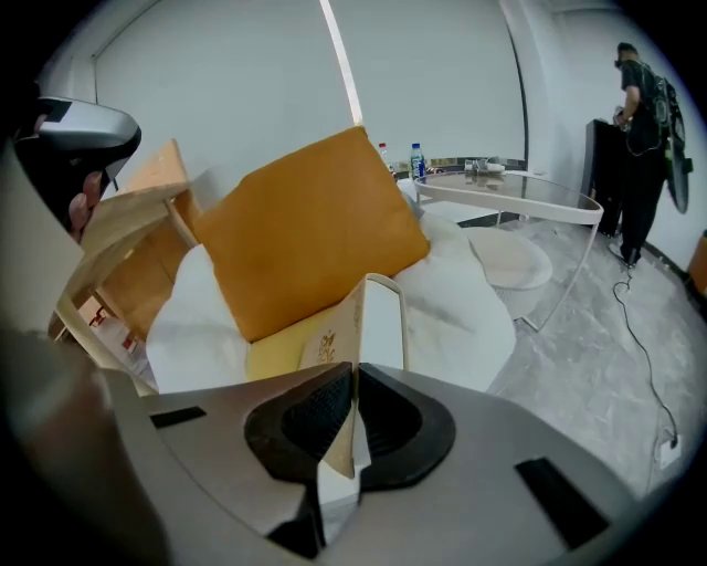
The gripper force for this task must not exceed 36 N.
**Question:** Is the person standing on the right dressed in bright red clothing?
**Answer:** No, the clothing is dark.

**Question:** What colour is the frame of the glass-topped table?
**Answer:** The frame of the table is white.

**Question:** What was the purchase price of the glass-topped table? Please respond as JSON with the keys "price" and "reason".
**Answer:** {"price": null, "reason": "The price cannot be determined from the photo."}

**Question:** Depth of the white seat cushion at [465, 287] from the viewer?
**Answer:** 287 millimeters

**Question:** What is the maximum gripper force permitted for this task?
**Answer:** The maximum permitted gripper force is 36 N.

